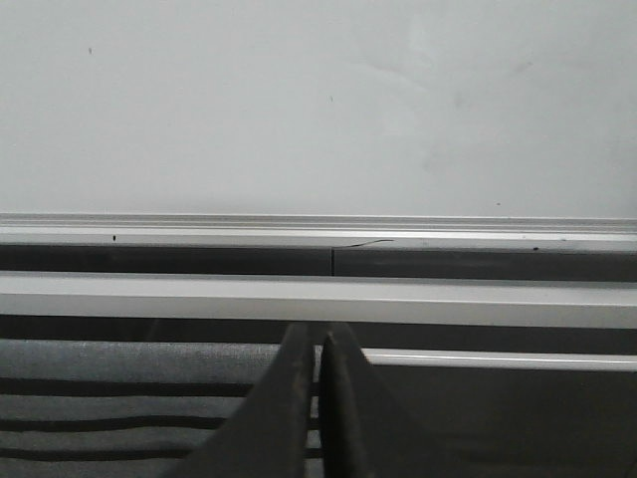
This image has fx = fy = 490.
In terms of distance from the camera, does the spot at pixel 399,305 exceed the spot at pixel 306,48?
yep
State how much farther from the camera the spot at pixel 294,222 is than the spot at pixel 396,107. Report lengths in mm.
41 mm
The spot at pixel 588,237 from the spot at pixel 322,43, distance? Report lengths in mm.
164 mm
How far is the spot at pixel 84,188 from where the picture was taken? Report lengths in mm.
254 mm
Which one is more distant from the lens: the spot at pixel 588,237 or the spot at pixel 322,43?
the spot at pixel 588,237
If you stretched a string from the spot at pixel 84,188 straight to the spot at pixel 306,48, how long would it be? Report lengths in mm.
136 mm
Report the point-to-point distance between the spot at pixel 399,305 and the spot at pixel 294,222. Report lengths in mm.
82 mm
